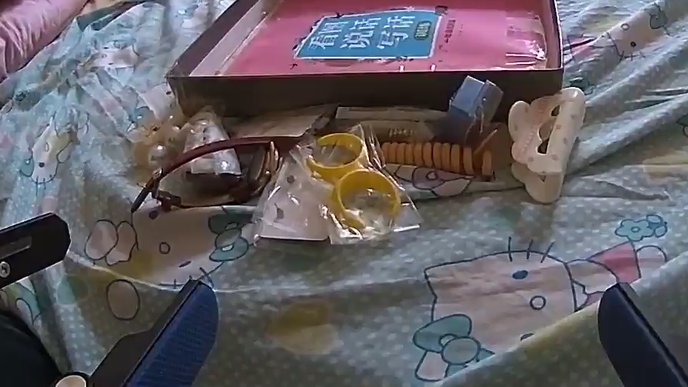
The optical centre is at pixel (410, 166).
1. Express the location of the maroon-strapped watch relative to the camera as a 3D vector in cm, with the axes being x right, y down, z forward.
[-12.3, 1.0, 28.5]
